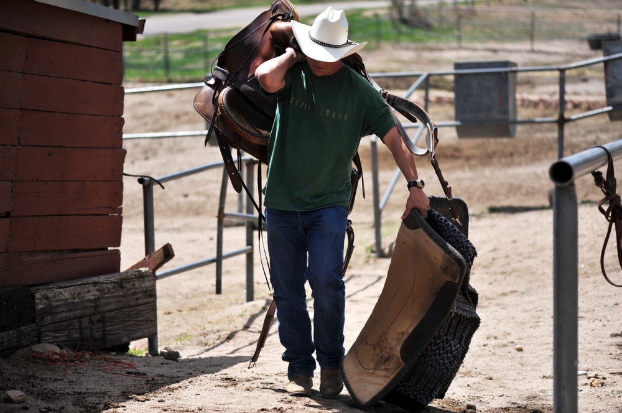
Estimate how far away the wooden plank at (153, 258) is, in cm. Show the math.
Edges: (128, 270), (168, 242)
True span ≈ 30.4 cm
Span in the image = √((168 - 128)² + (270 - 242)²) = 49 px
Focal length ≈ 1360 px
Depth = focal length · true span / span in the image = 1360 · 30.4 / 49 = 843.8 cm
